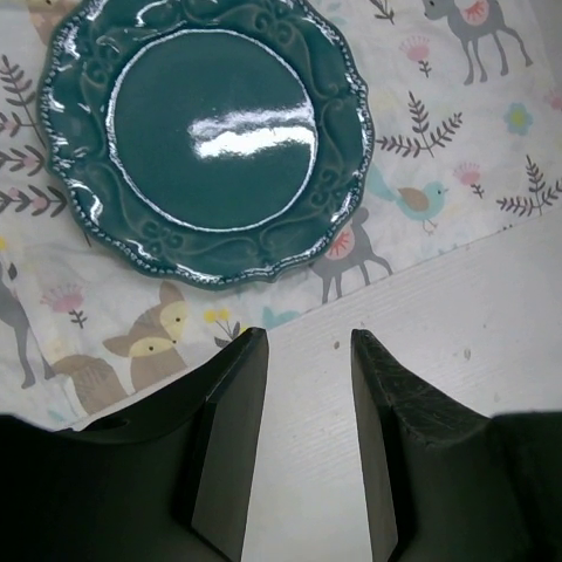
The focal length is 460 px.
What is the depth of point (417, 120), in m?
0.342
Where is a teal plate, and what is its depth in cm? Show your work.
Location: (207, 123)
Edge pixels: (49, 144), (371, 144)
Size in pixels = 371 - 49 = 322 px
True size ≈ 19.6 cm
Distance = focal length * true size / size in pixels = 460 * 19.6 / 322 = 28.0 cm
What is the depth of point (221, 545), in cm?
8.9
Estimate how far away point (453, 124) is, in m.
0.351
